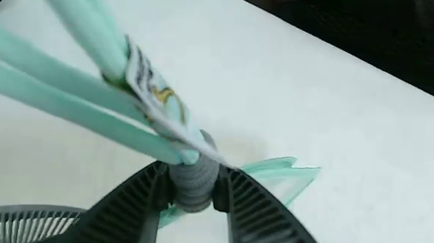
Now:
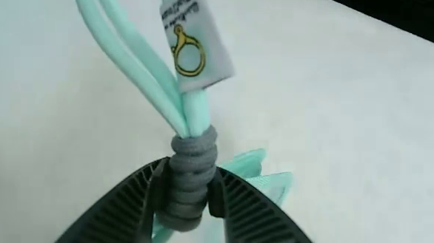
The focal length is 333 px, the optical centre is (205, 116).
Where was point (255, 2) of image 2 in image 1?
[305, 56]
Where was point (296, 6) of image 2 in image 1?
[339, 64]
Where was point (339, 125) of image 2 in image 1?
[366, 164]
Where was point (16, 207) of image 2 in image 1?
[95, 180]
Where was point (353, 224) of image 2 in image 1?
out of view
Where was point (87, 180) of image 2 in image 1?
hidden
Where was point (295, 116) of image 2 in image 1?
[329, 150]
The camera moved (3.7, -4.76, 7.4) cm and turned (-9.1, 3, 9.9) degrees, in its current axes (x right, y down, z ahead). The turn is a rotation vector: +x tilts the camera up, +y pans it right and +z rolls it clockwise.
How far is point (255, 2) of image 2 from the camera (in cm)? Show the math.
In image 1: (305, 56)
Lens distortion: small
With the camera's turn undone = (305, 56) rotated by (9.1, -3, -9.9) degrees = (274, -15)
Parallax in x = 274 - 255 = 19 px
Pixels from centre = 274 - 205 = 69 px
Depth = (focal length · move right - pixels from centre · move ahead) / parallax = (333 · 3.7 - 69 · 7.4) / 19 = (1232.1 - 510.6) / 19 = 721.5 / 19 = 38.0 cm
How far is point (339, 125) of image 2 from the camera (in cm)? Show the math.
In image 1: (366, 164)
Lens distortion: small
With the camera's turn undone = (366, 164) rotated by (9.1, -3, -9.9) degrees = (346, 84)
Parallax in y = 84 - 125 = -41 px
Pixels from centre = 84 - 116 = -32 px
Depth = (focal length · move down - pixels from centre · move ahead) / parallax = (333 · (-4.76) - (-32) · 7.4) / (-41) = (-1585.08 - (-236.8)) / (-41) = -1348.28 / (-41) = 32.9 cm
